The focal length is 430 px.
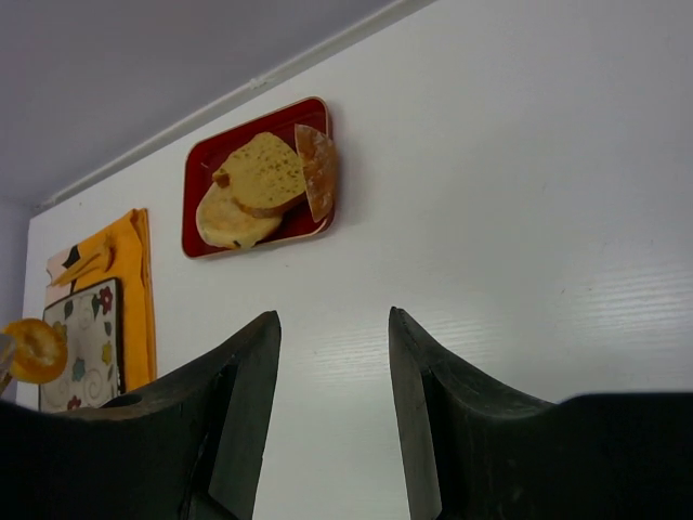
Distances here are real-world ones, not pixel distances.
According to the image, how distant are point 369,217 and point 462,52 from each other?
188 millimetres

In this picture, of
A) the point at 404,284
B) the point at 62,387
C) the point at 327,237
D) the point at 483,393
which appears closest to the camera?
the point at 483,393

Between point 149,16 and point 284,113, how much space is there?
0.179 metres

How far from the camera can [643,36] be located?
0.342 meters

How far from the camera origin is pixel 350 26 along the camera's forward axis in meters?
0.508

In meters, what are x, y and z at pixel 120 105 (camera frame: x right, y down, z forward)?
(-0.332, -0.229, 0.616)

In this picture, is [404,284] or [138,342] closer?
[404,284]

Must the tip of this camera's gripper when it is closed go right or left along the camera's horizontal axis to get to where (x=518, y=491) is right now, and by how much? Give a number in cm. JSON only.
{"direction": "right", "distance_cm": 2.2}

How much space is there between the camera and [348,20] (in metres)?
0.503

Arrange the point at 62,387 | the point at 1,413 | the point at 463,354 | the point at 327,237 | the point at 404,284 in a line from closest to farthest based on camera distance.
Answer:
the point at 1,413
the point at 463,354
the point at 404,284
the point at 327,237
the point at 62,387

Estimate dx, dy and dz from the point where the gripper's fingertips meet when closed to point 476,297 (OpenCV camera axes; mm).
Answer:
(117, 11, 225)

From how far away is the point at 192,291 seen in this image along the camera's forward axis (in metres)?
0.565

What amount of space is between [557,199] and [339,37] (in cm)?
33.0

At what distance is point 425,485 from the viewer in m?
0.074

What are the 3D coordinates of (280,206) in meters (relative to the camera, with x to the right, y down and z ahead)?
(-0.071, -0.060, 0.453)

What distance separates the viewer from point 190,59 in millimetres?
545

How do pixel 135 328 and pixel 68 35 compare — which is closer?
pixel 68 35

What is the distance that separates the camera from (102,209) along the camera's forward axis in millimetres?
715

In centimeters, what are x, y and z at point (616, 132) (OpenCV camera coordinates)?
(21.5, -10.5, 34.0)

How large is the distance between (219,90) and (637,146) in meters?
0.514

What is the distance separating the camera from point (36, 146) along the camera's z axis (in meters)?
0.689

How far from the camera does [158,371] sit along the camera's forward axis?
1.881 feet

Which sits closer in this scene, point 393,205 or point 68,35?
point 393,205

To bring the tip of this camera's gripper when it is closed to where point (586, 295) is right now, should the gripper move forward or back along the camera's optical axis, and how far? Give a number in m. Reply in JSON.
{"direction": "forward", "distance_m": 0.182}

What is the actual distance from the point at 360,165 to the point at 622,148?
241mm

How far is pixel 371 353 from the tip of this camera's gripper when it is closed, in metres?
0.278
